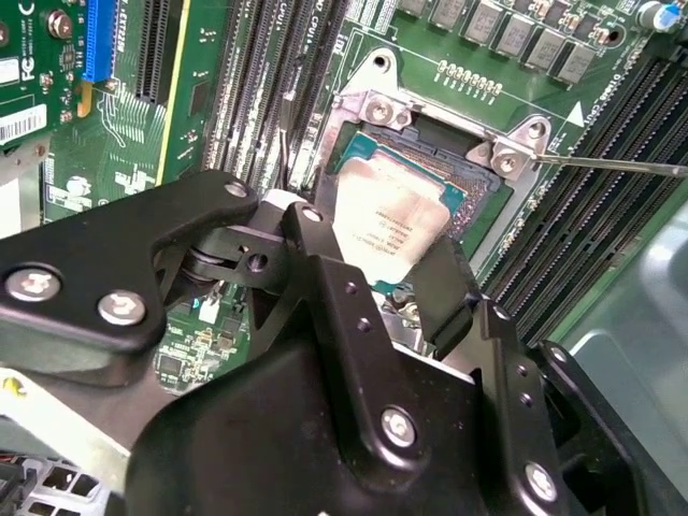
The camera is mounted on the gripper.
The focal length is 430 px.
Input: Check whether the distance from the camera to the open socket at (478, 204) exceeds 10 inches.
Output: No.
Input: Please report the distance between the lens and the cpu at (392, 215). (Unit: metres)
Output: About 0.152 metres.
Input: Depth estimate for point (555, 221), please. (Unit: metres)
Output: About 0.158 metres.
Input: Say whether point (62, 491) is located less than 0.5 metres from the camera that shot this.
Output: Yes.
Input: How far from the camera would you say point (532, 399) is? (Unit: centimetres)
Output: About 9.3 centimetres.
